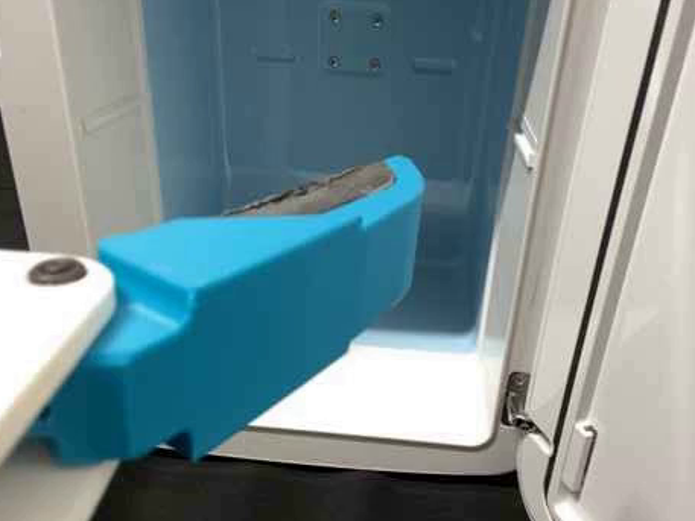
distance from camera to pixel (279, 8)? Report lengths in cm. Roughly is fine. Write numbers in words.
forty-six centimetres

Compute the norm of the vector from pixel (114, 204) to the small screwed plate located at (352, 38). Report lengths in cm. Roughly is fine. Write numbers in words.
twenty-one centimetres

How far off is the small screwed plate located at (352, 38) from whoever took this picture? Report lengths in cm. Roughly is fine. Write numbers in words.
forty-six centimetres

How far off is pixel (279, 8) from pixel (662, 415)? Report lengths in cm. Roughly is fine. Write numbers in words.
thirty-five centimetres

